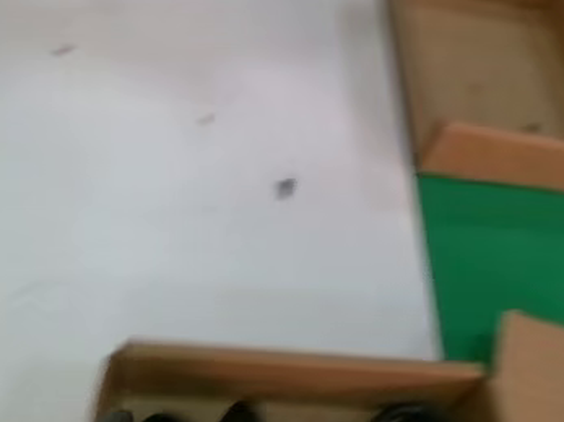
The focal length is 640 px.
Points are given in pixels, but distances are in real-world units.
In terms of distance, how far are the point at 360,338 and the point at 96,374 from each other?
0.147m

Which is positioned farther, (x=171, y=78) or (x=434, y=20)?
(x=434, y=20)

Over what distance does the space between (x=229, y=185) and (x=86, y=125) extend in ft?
0.338

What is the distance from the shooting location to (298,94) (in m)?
0.483

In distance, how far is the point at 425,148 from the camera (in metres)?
0.448

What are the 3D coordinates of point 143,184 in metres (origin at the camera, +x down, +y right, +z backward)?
(-0.018, -0.087, -0.410)

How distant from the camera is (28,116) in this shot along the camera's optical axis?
0.421 m

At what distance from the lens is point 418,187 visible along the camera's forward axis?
0.456m

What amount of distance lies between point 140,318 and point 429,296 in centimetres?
17.8

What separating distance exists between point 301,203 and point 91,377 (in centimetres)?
16.7

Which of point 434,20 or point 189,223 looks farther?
point 434,20

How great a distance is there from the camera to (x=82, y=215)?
389 mm

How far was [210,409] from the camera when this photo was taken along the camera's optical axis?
13.14 inches

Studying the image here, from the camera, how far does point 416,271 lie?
1.363 ft

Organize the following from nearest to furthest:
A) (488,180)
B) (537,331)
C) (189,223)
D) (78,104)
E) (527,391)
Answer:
(527,391), (537,331), (189,223), (78,104), (488,180)

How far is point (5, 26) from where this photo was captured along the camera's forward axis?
461 mm

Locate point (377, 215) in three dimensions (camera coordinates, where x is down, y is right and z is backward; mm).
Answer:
(2, 66, -435)

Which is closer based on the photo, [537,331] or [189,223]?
[537,331]

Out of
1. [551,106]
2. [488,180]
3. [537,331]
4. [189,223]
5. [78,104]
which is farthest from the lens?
[551,106]

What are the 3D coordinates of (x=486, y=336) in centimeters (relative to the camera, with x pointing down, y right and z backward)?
(7.8, 12.8, -39.9)

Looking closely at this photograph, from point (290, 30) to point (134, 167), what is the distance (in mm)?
194

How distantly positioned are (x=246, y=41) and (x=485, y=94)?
20.8 cm

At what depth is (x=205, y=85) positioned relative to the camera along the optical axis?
0.469 m
